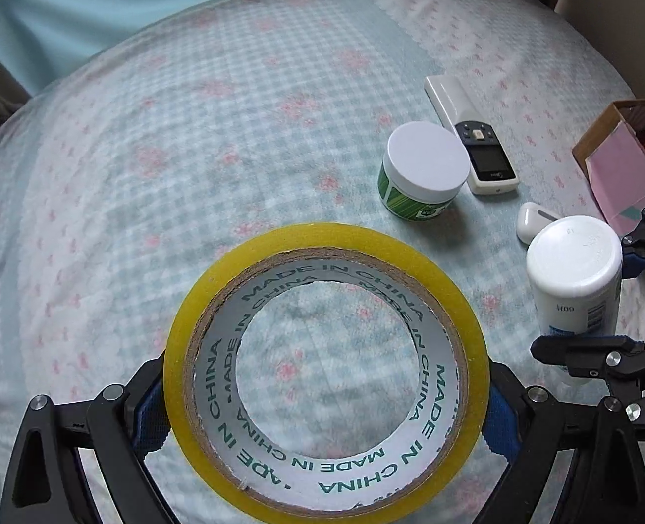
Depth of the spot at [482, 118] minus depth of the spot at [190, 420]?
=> by 7.6 inches
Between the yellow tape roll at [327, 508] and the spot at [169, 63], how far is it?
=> It's about 19.5 inches.
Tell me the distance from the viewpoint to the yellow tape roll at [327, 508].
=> About 2.7 inches.
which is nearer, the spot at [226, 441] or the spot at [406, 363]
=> That would be the spot at [226, 441].
